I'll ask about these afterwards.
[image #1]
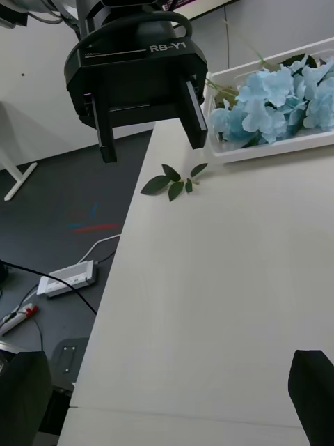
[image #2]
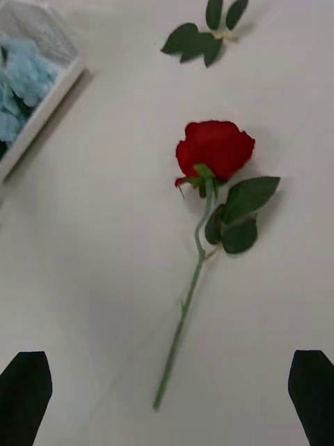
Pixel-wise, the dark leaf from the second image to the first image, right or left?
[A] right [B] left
[B]
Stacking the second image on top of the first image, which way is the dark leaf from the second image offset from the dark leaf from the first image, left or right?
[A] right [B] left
[A]
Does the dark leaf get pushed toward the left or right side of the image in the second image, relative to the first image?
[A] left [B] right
[B]
